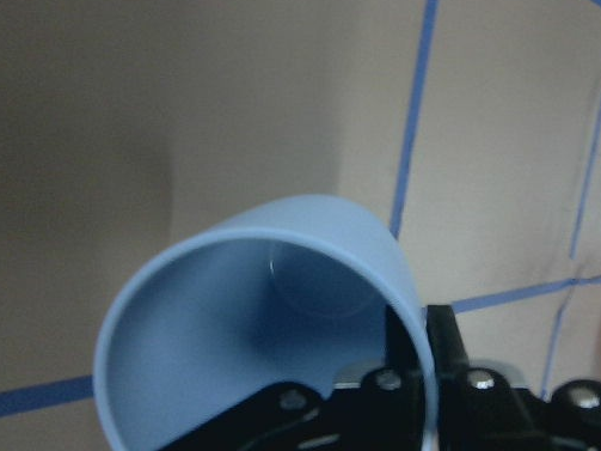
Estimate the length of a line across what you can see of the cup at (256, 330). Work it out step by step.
Real size ~ 7.7 cm
Opposite edges: (100, 331), (424, 329)
Size in pixels = sqrt((424 - 100)**2 + (331 - 329)**2) = 324 px
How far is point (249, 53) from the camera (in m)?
0.233
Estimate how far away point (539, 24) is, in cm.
38.1
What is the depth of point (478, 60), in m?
0.344
